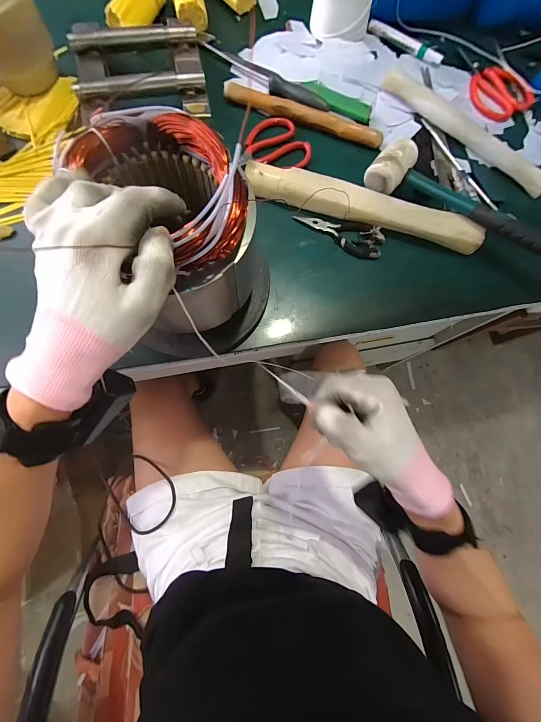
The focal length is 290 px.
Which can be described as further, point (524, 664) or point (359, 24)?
point (359, 24)

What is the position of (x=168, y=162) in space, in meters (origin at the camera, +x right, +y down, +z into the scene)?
(-0.092, -0.179, 0.265)

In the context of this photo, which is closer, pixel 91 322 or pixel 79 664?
pixel 91 322

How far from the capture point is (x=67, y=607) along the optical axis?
421 millimetres

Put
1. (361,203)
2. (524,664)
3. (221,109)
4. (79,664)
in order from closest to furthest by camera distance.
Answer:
(524,664) < (361,203) < (221,109) < (79,664)

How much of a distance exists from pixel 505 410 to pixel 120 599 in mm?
1364

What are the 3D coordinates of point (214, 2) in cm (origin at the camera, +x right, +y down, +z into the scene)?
(-9.1, -58.6, 48.1)

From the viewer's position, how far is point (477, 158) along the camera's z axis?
44.5 centimetres

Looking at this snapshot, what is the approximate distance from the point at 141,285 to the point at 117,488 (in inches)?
20.27

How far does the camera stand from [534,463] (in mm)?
1149

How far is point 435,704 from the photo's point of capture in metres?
0.229

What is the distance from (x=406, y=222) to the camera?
397mm

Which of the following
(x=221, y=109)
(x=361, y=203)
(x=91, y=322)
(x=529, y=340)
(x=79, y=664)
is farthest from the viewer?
(x=529, y=340)

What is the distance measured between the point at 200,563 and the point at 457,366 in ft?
3.804

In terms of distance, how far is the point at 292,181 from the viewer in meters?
0.397

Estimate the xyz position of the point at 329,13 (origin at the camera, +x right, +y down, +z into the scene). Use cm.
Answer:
(9.3, -54.6, 46.3)

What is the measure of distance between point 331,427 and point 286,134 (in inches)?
17.77

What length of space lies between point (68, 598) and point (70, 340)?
471mm

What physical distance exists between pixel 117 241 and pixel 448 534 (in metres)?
0.347

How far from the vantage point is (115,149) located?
0.250 metres

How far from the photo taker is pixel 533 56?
51.2 cm

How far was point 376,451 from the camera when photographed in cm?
21.7

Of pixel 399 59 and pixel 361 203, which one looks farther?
pixel 399 59
